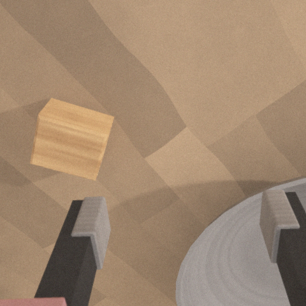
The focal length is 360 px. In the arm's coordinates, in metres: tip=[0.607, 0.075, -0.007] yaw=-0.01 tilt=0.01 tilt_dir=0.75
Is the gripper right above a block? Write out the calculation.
Block: pixel (71, 139)
Spot straight below the gripper: (180, 134)
Gap right in the picture ≈ -0.057 m
Gap up in the picture ≈ 0.012 m
Picture right, in the arm's axes = (cos(yaw), sin(yaw)) = (cos(-0.01), sin(-0.01)) = (1.000, -0.010)
Picture up, in the arm's axes = (-sin(yaw), cos(yaw)) = (0.010, 1.000)
Move = gap right × picture right + gap up × picture up = -0.057 × (1.000, -0.010) + 0.012 × (0.010, 1.000) = (-0.057, 0.013) m
New position = tip + move = (0.607, 0.075) + (-0.057, 0.013) = (0.550, 0.088) m
Length of the move = √((-0.057)² + 0.013²) = 0.058 m
Lined up (within 0.02 m)? 0.058 ≥ 0.02, so no
